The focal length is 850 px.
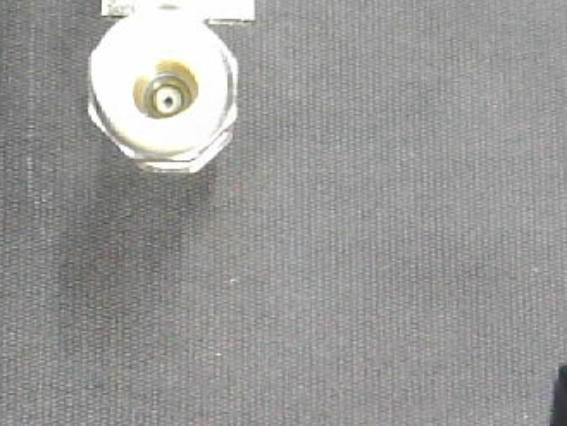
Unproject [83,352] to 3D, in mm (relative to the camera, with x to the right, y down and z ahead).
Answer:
(-70, 49, 296)

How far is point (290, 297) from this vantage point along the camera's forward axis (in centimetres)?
30.3

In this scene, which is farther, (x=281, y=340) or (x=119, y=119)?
(x=281, y=340)

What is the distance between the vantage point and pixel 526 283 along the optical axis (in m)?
0.31

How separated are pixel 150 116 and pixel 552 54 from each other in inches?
6.62

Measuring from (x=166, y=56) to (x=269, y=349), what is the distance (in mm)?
125

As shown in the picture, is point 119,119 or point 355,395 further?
point 355,395

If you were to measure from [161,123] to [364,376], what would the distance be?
132 millimetres

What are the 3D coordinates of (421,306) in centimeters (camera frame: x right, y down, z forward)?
(4.9, 3.3, 30.7)

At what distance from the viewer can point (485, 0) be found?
1.034 feet

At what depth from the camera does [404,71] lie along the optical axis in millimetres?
312

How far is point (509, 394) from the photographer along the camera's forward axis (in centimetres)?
30.8

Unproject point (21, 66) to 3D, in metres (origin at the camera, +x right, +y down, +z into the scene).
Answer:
(-0.094, -0.053, 0.300)

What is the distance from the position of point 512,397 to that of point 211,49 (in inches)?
6.76

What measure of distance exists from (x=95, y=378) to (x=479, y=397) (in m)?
0.14

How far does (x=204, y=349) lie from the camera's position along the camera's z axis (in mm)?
299

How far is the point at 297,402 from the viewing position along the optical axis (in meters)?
0.30

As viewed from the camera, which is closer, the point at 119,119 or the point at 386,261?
the point at 119,119

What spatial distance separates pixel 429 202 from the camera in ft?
1.02

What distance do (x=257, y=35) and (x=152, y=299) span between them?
10.2 centimetres

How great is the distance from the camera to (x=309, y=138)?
307 millimetres
